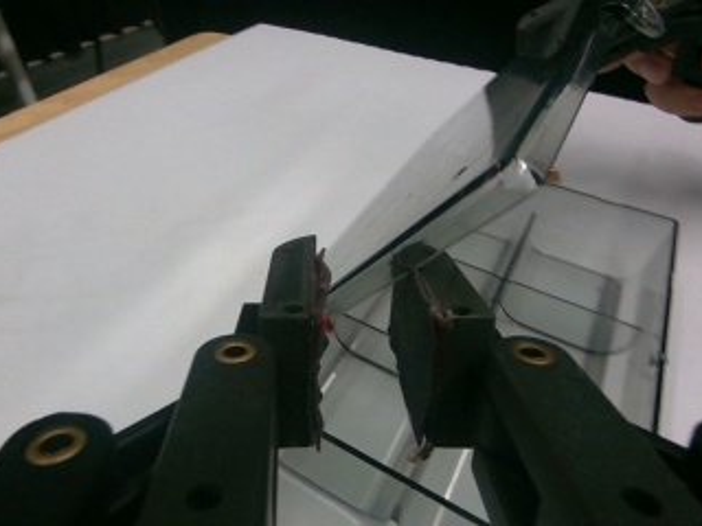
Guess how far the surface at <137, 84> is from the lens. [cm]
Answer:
around 43.4 cm
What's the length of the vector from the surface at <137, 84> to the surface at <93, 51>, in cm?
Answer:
around 208.2 cm
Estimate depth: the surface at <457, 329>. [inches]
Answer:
around 2.9 in
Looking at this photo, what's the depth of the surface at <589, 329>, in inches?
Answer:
around 9.5 in
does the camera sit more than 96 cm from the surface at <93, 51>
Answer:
yes
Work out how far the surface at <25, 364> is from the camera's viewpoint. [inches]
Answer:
around 8.3 in
